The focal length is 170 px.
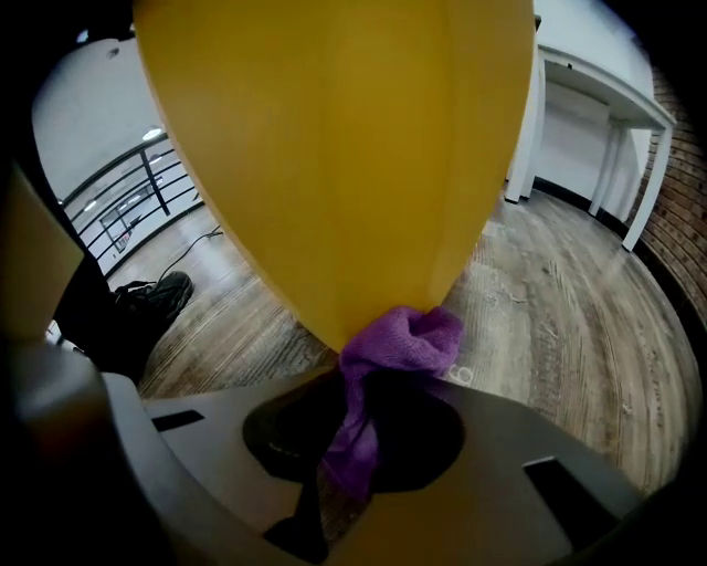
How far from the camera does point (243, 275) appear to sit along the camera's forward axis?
29.0 cm

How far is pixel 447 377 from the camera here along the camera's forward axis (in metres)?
0.134

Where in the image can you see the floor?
(574, 310)

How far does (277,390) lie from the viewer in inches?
2.39

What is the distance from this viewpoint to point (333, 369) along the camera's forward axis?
95 millimetres

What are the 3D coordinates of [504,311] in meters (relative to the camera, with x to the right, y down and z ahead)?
(0.189, 0.034, 0.172)

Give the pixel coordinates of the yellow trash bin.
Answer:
(331,155)

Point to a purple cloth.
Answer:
(396,341)

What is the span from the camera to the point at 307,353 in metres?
0.170

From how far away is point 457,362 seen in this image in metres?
0.142

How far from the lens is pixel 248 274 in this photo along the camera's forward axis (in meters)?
0.291

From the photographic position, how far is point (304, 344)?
17.8 centimetres

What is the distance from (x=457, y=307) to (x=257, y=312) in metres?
0.270

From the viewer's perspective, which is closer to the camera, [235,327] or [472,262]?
[235,327]

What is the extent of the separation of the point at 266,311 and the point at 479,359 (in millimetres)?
269

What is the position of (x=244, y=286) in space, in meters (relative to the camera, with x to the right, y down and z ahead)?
(-0.202, 0.004, 0.266)

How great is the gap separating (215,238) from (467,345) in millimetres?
734

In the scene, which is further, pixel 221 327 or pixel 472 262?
pixel 472 262

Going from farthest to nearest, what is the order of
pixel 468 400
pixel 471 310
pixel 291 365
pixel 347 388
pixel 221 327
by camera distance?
pixel 221 327
pixel 471 310
pixel 291 365
pixel 347 388
pixel 468 400

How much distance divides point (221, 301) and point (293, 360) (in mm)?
195
